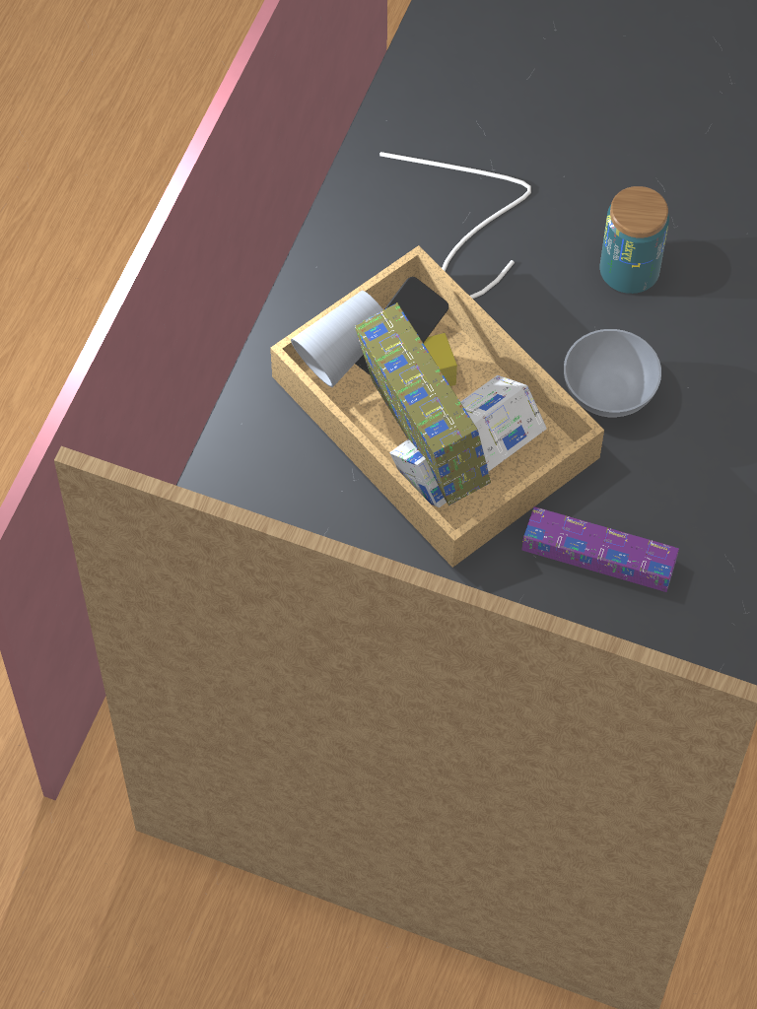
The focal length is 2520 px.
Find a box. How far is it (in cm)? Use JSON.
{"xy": [423, 403], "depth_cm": 318.3}
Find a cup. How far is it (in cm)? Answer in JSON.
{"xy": [335, 339], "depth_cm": 331.6}
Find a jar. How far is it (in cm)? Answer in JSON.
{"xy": [634, 239], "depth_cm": 339.4}
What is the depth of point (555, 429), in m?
3.40
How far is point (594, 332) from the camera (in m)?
3.42
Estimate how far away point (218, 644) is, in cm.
311.9
